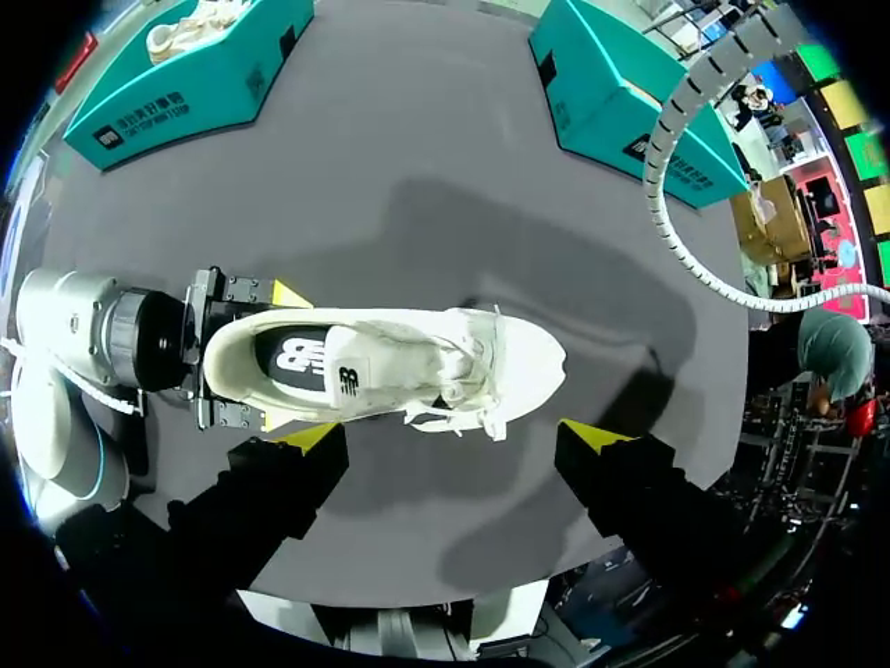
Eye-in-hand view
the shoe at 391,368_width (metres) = 0.069
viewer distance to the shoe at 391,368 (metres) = 0.190
